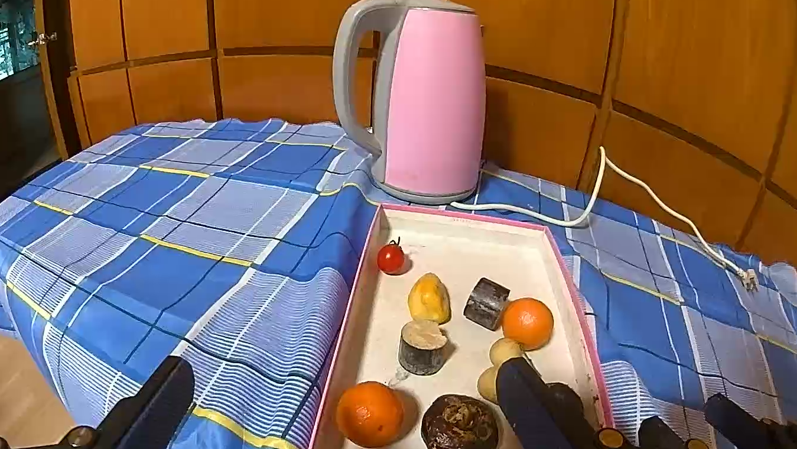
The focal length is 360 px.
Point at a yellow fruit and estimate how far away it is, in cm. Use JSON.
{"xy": [428, 299], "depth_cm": 27.1}
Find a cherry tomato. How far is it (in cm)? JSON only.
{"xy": [392, 257], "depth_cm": 31.7}
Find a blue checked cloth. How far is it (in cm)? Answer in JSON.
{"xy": [211, 243], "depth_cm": 37.5}
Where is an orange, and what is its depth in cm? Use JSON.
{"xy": [368, 417], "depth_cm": 18.1}
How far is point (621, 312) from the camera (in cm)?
28.5
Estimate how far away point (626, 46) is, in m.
0.35
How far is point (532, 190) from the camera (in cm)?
47.2
